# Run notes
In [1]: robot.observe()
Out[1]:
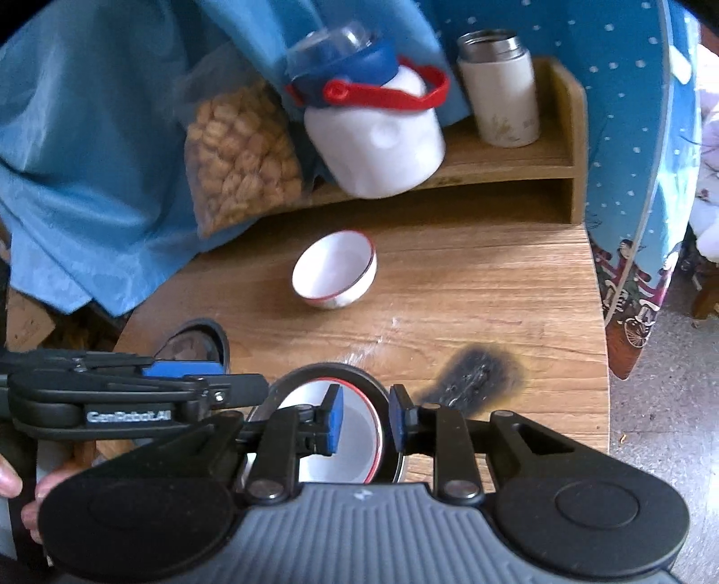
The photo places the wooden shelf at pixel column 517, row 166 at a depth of twenty-five centimetres.
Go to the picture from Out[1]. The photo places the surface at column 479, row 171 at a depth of twenty-seven centimetres.
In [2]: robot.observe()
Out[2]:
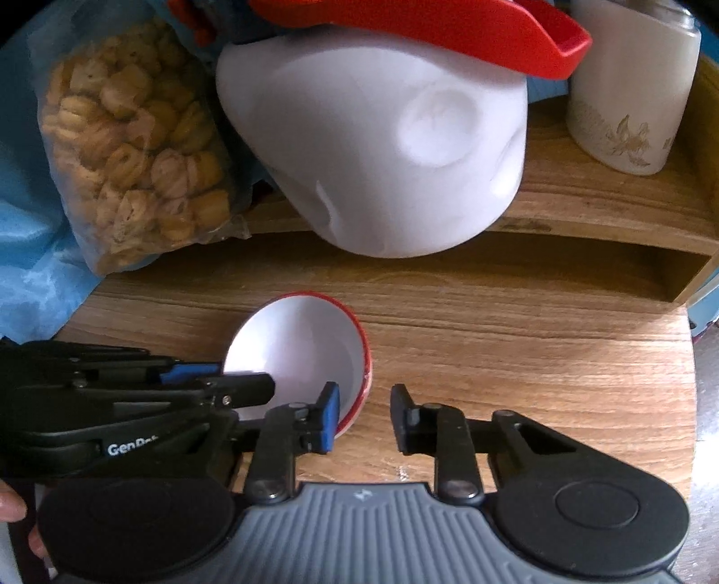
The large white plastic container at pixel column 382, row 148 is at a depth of eight centimetres.
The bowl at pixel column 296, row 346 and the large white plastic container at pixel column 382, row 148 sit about fourteen centimetres from each other.
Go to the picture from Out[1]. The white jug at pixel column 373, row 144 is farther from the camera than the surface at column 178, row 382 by eleven centimetres.
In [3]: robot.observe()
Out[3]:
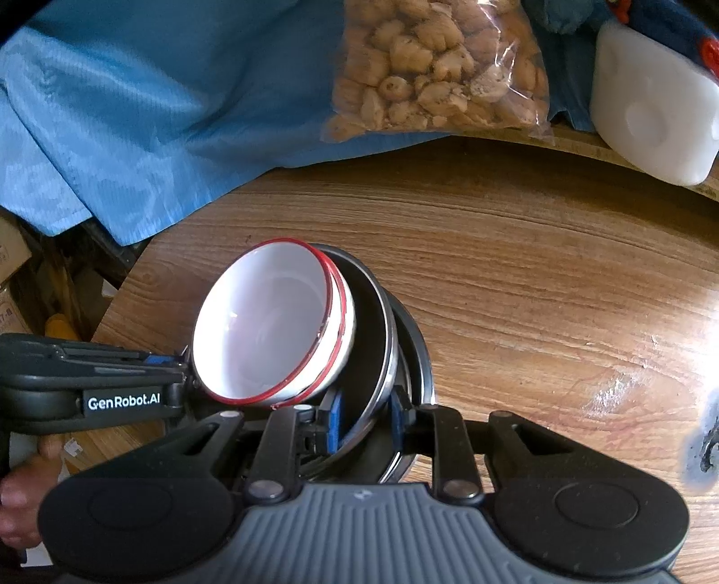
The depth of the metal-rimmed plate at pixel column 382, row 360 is thirteen centimetres.
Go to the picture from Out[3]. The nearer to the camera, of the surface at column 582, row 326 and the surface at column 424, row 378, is the surface at column 424, row 378.
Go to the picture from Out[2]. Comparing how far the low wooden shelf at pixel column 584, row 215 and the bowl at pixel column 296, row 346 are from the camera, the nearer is the low wooden shelf.
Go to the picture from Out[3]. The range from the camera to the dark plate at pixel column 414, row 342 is seventeen centimetres.
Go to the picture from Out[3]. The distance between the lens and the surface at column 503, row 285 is twenty-two centimetres.
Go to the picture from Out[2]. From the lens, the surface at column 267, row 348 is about nineteen centimetres away.
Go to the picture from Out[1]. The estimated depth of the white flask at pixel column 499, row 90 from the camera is twenty-two centimetres.
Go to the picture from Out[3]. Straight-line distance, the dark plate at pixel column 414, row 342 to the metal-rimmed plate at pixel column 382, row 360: five centimetres.
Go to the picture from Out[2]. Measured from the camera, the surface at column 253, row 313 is nineteen centimetres away.
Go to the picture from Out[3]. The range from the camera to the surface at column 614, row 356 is seventeen centimetres.
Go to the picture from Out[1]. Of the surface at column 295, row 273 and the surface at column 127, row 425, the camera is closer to the surface at column 127, row 425.
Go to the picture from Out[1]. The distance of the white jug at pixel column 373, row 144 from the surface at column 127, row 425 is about twenty-four centimetres.
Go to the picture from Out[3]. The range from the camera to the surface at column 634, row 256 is twenty centimetres.
